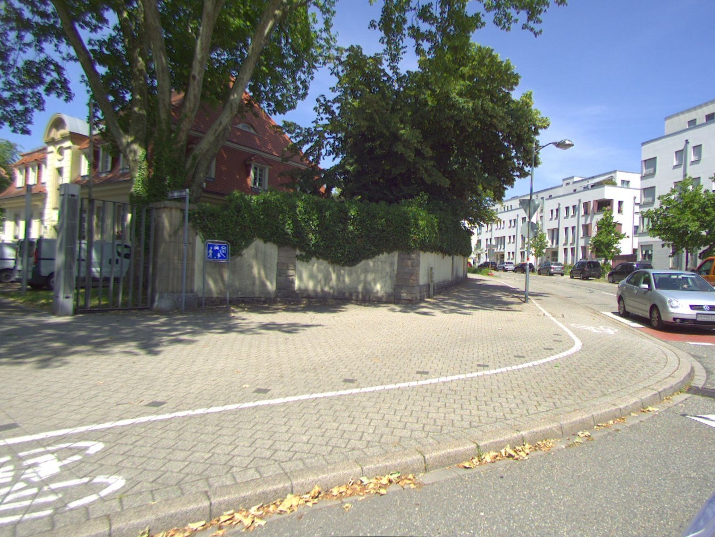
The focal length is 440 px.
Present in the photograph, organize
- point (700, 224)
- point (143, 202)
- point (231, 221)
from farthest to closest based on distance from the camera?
point (700, 224), point (143, 202), point (231, 221)

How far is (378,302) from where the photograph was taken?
47.4 feet

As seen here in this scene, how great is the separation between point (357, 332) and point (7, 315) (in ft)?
26.6

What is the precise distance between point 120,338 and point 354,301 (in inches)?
310

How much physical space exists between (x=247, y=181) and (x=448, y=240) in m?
15.1

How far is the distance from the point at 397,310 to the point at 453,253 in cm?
865

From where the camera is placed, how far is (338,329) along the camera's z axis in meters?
9.19

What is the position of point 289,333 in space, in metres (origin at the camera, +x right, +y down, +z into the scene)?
(-1.30, 1.21, 8.63)

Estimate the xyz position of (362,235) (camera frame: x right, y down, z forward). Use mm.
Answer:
(183, -1042, 14514)

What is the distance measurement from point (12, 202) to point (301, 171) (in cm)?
2627

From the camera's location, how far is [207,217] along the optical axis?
13112 millimetres

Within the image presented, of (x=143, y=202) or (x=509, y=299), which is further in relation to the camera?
(x=509, y=299)

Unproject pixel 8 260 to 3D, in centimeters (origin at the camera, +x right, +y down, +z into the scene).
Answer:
(-1568, -37, 2075)

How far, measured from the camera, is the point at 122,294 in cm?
1388

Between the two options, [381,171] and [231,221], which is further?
[381,171]

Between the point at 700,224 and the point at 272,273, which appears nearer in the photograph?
the point at 272,273

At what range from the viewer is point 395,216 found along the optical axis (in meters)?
14.3

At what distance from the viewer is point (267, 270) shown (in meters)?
14.2

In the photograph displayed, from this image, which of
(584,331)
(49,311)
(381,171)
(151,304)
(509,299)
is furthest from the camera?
(381,171)

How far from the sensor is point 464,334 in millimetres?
8633

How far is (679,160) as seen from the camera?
40815 mm

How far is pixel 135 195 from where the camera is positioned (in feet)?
49.1

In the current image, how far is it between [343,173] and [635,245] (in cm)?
5101
